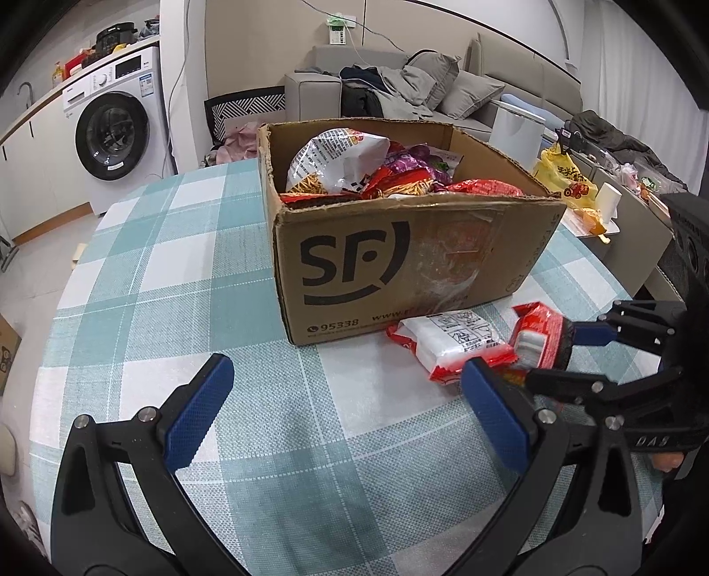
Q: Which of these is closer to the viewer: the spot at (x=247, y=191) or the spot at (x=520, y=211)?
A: The spot at (x=520, y=211) is nearer the lens.
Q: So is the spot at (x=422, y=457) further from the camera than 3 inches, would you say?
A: Yes
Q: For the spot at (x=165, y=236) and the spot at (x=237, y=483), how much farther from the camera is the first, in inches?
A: 6.9 inches farther.
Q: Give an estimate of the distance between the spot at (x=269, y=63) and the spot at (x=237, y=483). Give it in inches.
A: They're about 88.4 inches apart.
